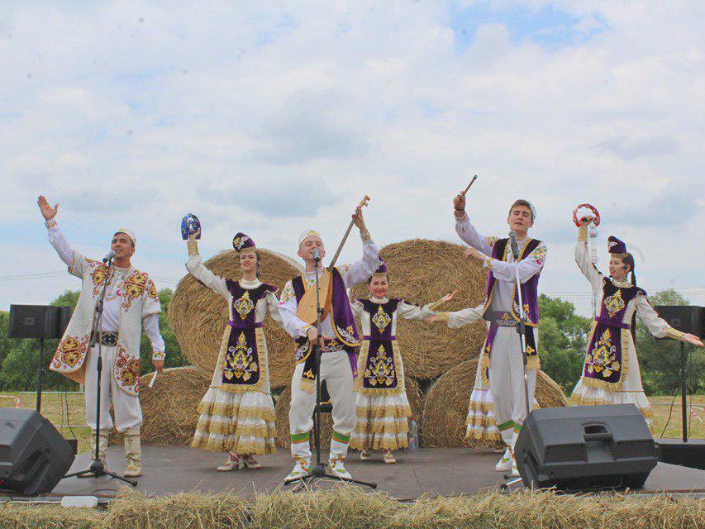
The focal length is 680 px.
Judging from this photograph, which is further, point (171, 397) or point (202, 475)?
point (171, 397)

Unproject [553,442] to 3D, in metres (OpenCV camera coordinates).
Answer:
(1.04, 0.92, 3.52)

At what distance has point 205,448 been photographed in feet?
16.7

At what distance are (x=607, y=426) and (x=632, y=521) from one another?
1.80ft

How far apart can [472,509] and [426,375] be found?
11.2ft

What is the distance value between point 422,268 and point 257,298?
2259 mm

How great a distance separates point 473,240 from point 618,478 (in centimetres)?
195

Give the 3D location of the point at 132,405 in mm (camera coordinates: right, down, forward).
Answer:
(-1524, 977, 4722)

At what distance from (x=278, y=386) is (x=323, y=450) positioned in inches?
37.0

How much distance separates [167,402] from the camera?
6.64 metres

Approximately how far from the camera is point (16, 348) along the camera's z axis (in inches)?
585

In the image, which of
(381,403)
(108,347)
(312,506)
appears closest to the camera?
(312,506)

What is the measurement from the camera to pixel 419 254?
6901 mm

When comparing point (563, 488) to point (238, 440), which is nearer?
point (563, 488)

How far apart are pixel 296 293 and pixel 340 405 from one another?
2.60 ft

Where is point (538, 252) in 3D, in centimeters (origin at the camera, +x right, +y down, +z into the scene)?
(128, -8, 470)

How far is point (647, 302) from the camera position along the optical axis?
5.54 m

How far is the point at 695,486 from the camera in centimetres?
374

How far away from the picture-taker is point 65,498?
3.58 metres

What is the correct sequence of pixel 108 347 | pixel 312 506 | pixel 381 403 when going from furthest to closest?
pixel 381 403 > pixel 108 347 > pixel 312 506

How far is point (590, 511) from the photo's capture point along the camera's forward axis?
10.5 ft

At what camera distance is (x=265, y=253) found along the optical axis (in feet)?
21.7
